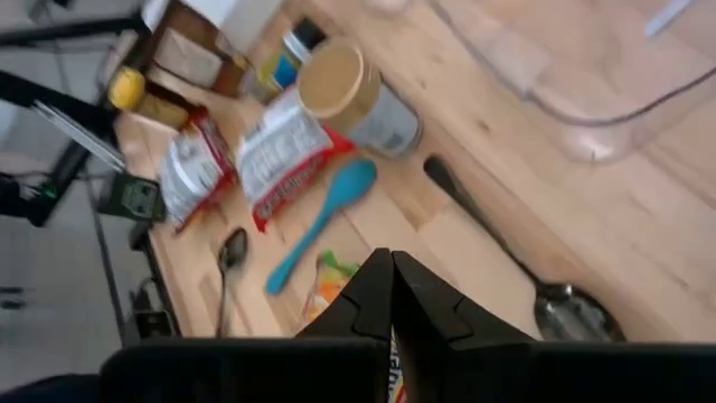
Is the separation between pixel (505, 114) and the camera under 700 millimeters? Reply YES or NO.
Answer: YES
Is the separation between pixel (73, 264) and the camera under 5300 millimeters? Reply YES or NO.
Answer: YES
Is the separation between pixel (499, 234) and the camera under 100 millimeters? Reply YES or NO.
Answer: NO
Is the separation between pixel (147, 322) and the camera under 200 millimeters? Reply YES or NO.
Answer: NO
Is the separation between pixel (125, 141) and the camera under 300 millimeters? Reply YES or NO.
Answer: NO
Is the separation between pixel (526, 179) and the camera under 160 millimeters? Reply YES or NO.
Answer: NO
